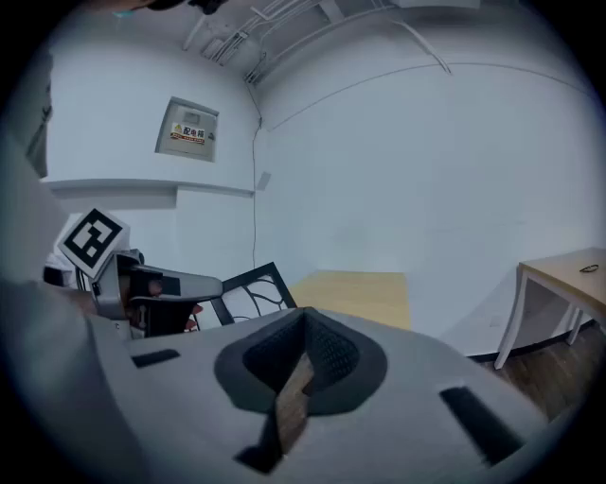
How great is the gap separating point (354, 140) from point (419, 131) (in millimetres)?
416

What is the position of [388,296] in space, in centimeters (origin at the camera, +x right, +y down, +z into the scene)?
(34.2, 23.5, 50.9)

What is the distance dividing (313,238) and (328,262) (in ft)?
0.670

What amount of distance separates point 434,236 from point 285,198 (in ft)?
3.574

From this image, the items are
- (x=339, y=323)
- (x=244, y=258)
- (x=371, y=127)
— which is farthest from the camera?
(x=244, y=258)

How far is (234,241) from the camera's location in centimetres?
113.4

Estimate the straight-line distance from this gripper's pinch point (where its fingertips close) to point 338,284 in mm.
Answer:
682

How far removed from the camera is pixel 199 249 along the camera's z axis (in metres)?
0.910

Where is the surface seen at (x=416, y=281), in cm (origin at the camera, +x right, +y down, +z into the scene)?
(65.4, 25.0, 69.5)

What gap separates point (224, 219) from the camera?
1076mm

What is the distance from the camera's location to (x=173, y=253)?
2.528ft

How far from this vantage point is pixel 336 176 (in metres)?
0.916

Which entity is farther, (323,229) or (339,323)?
(323,229)

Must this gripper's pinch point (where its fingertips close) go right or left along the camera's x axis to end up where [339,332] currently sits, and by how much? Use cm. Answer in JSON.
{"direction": "right", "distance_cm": 2.7}

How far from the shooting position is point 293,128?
1.075 meters

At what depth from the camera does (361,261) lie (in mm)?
880

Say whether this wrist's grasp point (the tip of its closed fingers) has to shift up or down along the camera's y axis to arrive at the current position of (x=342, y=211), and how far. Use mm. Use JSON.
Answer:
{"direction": "up", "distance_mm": 236}

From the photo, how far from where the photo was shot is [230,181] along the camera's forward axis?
1064 mm

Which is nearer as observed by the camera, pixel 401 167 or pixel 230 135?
pixel 401 167

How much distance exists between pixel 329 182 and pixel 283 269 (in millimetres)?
829

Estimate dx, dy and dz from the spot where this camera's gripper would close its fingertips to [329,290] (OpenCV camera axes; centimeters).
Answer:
(13.0, 19.8, 55.4)

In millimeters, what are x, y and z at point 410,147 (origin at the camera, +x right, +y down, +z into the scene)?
(616, -529, 634)

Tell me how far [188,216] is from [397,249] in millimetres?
1395

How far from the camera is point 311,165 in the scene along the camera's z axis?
1.012 m

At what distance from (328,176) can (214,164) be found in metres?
0.898

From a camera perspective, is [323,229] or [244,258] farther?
[244,258]

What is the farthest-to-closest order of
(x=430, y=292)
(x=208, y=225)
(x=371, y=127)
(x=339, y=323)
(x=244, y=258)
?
1. (x=244, y=258)
2. (x=208, y=225)
3. (x=371, y=127)
4. (x=430, y=292)
5. (x=339, y=323)
